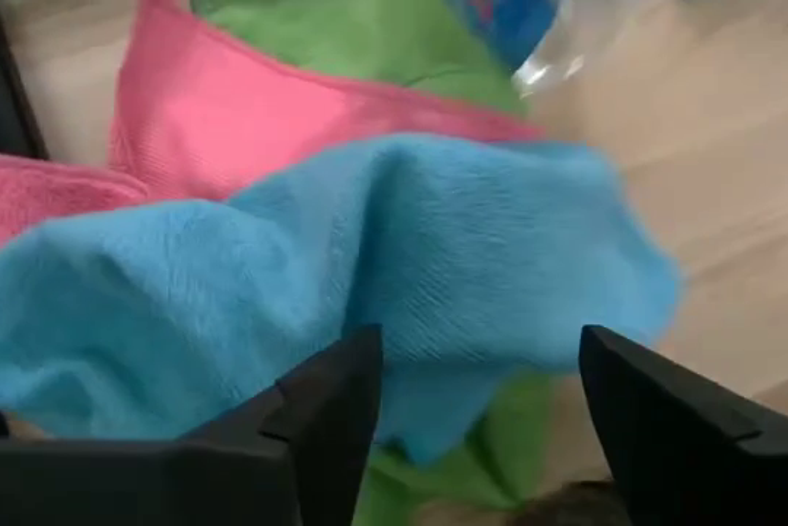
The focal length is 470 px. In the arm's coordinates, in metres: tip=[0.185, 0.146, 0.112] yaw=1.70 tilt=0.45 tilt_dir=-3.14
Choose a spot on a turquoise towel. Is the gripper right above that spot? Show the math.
Turquoise towel: pixel (456, 240)
Spot straight below the gripper: (474, 342)
Offset right in the image ≈ -0.005 m
Offset up in the image ≈ 0.029 m
Image right, in the arm's axes = (cos(yaw), sin(yaw)) = (cos(1.70), sin(1.70)) = (-0.129, 0.992)
Image up, in the arm's axes = (-sin(yaw), cos(yaw)) = (-0.992, -0.129)
Move = offset right × image right + offset up × image up = -0.005 × (-0.129, 0.992) + 0.029 × (-0.992, -0.129) = (-0.028, -0.009) m
New position = tip + move = (0.185, 0.146) + (-0.028, -0.009) = (0.157, 0.137) m
Distance to move = √((-0.028)² + (-0.009)²) = 0.029 m
Lined up (within 0.02 m)? 0.029 ≥ 0.02, so no
